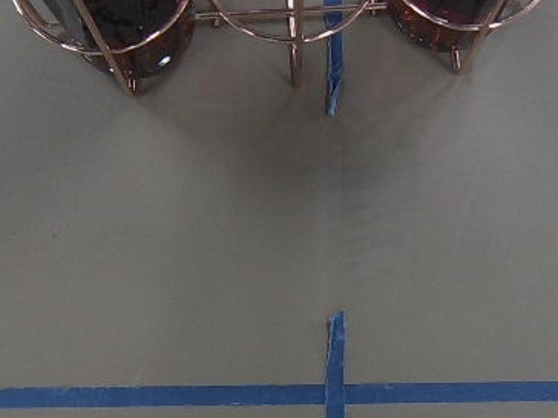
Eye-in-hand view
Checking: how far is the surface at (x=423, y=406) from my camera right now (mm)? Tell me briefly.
351 millimeters or so.

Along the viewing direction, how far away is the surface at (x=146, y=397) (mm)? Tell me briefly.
The surface at (x=146, y=397) sits about 358 millimeters away.

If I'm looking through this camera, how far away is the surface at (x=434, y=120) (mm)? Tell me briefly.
Roughly 382 millimeters from the viewpoint.

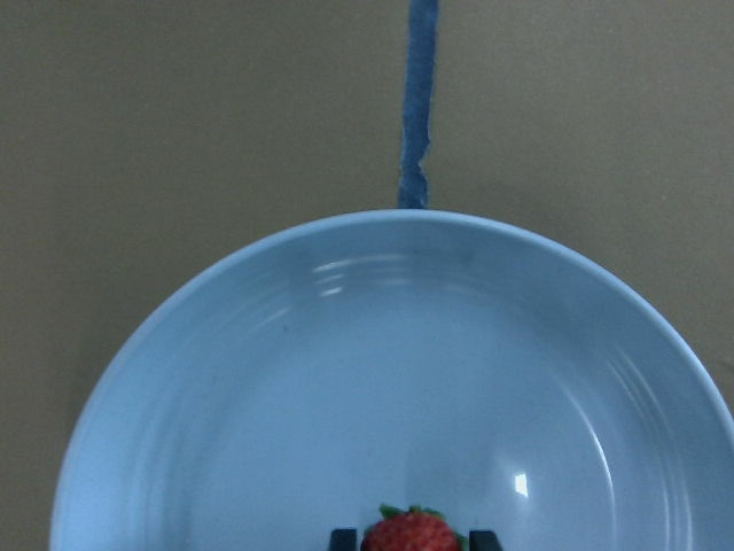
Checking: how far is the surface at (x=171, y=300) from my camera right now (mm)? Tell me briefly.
146 millimeters or so.

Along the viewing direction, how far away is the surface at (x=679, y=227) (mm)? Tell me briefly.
The surface at (x=679, y=227) sits about 174 millimeters away.

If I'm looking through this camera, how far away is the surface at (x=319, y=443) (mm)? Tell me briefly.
Roughly 172 millimeters from the viewpoint.

